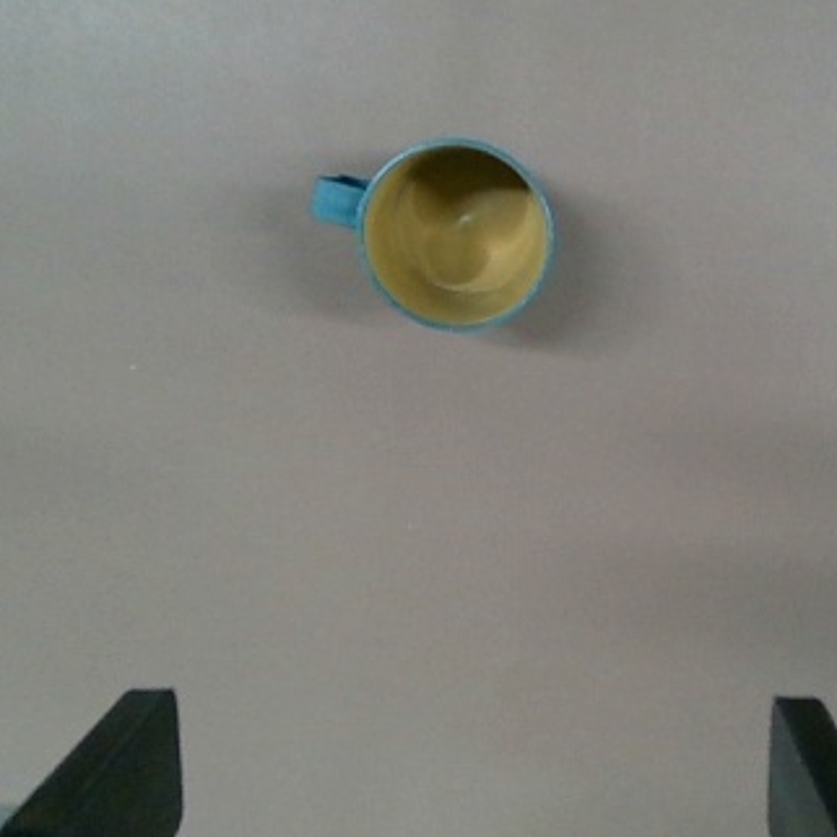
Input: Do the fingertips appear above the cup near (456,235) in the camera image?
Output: no
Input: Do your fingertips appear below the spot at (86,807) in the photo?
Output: no
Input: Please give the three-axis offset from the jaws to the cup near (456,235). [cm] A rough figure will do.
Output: 3 centimeters to the left, then 8 centimeters up, then 36 centimeters forward
